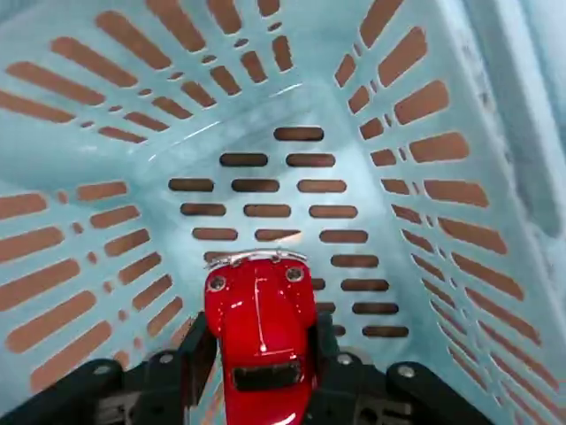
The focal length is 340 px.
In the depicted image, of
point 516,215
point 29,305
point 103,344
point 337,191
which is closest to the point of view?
point 516,215

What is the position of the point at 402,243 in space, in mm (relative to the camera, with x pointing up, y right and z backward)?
(-20, 89, -259)

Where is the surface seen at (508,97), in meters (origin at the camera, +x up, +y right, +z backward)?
(0.032, 0.060, -0.091)

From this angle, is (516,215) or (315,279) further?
(315,279)

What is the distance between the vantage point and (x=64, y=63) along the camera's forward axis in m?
0.132

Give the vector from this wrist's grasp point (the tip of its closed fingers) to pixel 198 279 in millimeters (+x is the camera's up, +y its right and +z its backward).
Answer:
(0, -62, -124)

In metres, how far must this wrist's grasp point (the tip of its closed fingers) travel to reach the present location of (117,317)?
0.096

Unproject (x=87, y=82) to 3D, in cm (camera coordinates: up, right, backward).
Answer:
(6.0, -8.7, -15.1)

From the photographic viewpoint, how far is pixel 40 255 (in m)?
0.167

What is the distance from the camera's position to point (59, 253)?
0.581 ft

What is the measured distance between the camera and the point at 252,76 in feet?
0.728

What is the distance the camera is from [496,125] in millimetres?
100

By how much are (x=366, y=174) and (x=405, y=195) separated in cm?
5.5

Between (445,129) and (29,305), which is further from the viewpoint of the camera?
(29,305)

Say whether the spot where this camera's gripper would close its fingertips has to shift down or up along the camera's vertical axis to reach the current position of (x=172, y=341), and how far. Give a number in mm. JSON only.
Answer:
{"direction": "down", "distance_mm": 34}

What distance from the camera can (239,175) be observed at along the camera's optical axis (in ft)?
0.874

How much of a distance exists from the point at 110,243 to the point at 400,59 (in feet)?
0.629

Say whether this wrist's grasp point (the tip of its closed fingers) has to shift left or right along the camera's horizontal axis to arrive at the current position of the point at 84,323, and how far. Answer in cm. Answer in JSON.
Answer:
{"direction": "left", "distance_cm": 9.4}

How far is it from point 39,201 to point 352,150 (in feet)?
0.659

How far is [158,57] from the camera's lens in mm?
156

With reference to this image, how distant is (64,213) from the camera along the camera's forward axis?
0.622 feet

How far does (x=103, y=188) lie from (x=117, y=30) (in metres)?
0.127

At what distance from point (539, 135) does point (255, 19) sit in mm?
127

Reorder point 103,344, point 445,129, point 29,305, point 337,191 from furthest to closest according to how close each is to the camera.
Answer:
point 337,191 → point 103,344 → point 29,305 → point 445,129

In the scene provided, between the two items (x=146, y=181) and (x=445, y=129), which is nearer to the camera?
(x=445, y=129)

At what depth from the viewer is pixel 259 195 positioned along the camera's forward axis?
0.268 metres

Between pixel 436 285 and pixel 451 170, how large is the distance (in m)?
0.113
